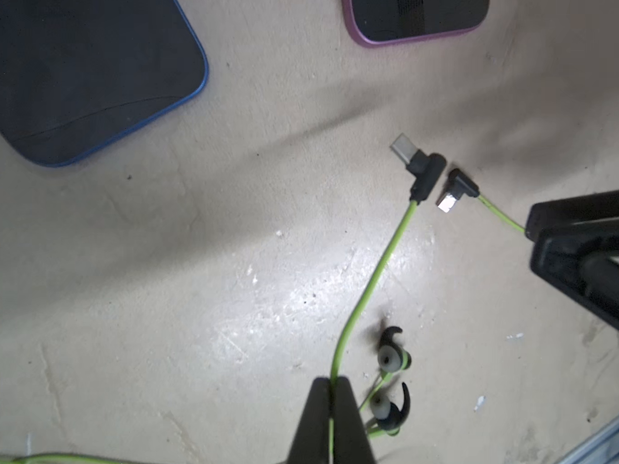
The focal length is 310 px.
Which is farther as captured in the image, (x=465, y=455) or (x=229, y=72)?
(x=465, y=455)

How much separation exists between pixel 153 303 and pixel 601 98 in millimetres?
257

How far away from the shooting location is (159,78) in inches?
4.35

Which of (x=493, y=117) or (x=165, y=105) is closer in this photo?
(x=165, y=105)

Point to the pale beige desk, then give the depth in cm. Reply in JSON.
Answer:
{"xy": [152, 286], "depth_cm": 13.5}

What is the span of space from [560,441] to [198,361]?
28.8 centimetres

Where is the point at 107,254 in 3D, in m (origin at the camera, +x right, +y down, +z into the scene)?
(-0.078, 0.008, 0.128)

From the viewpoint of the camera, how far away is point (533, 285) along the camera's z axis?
18.4 centimetres

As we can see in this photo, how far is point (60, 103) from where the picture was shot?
0.352ft

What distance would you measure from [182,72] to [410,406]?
0.191m

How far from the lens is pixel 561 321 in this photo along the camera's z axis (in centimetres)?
19.9

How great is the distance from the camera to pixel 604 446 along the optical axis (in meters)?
0.253

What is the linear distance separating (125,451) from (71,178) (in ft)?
0.384

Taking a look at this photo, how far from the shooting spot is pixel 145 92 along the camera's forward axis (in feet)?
0.364

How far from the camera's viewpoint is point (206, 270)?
0.137 meters

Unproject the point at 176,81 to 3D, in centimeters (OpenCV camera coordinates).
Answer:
(-4.6, -5.0, 11.2)

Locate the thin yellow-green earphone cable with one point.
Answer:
(370, 288)

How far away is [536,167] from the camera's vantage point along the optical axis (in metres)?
0.161
